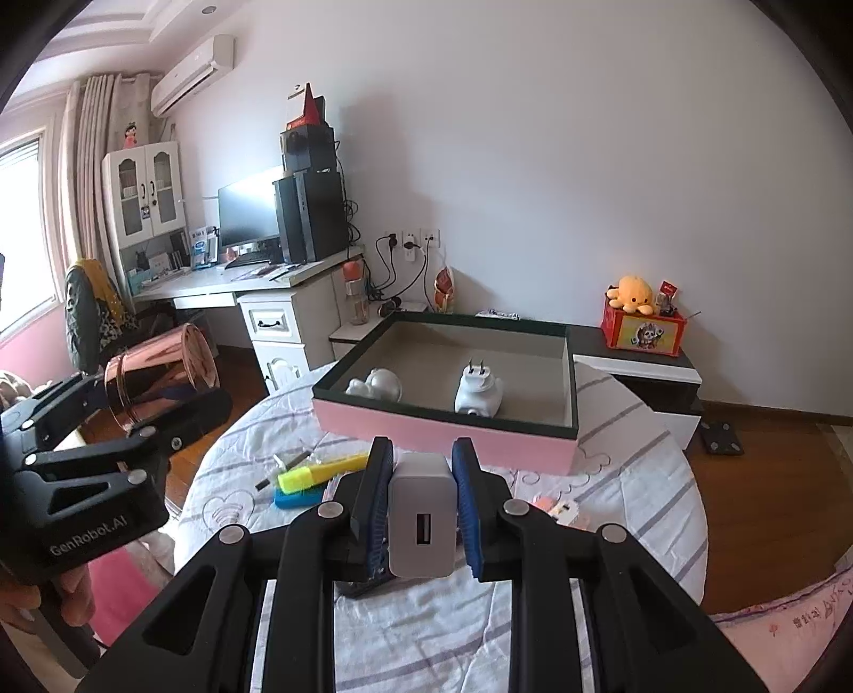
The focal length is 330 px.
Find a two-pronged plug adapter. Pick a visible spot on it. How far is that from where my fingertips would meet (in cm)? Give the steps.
Where the fingertips would meet: at (422, 456), depth: about 12.9 cm
Two-pronged plug adapter: at (479, 397), depth: about 34.1 cm
Forward = object depth - fingertip depth = 34.1 - 12.9 = 21.2 cm
Right of the fingertips: about 6.1 cm
Down from the fingertips: about -0.3 cm
Distance = sqrt(forward^2 + right^2 + down^2) = sqrt(21.2^2 + 6.1^2 + (-0.3)^2) = 22.1 cm
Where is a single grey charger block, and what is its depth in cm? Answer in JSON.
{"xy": [423, 520], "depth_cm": 9.6}
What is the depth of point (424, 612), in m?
0.183
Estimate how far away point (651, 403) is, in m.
0.971
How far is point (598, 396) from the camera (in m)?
0.376
